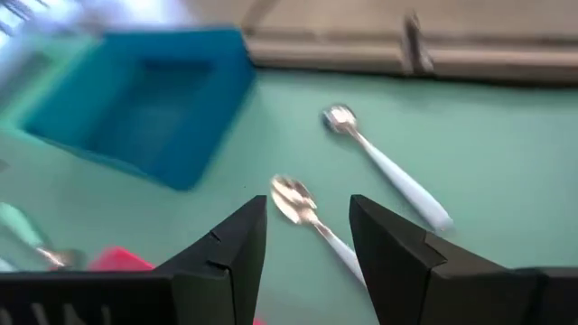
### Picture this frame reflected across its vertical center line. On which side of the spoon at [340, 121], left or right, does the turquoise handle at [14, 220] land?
Right

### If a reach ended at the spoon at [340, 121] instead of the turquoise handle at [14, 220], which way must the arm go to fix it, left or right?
Left

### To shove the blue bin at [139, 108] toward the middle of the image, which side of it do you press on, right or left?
Left

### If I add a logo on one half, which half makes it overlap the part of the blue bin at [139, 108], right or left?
Left

